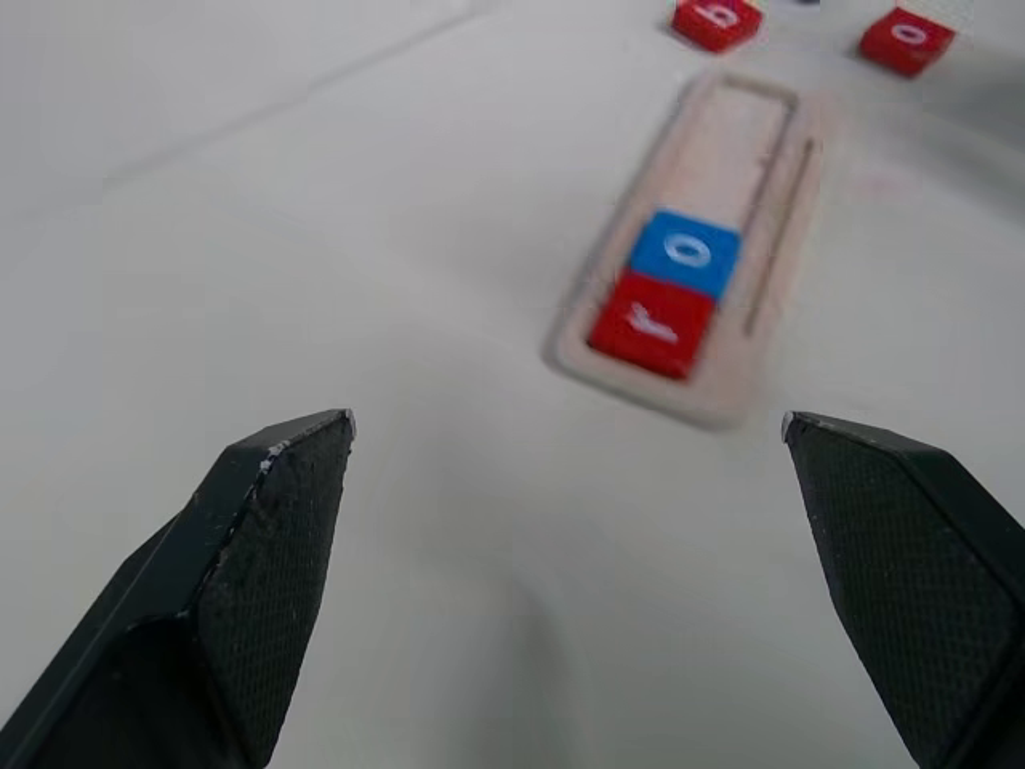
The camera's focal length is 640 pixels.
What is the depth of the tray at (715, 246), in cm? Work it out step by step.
Real size ≈ 6.0 cm
Endpoints: (617, 209), (789, 275)
Apparent size = √((789 − 617)² + (275 − 209)²) = 184 px
Depth = focal length × real size / apparent size = 640 × 6.0 / 184 = 20.9 cm
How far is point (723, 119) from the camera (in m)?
0.243
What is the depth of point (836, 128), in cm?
24.2
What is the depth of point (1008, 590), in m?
0.057
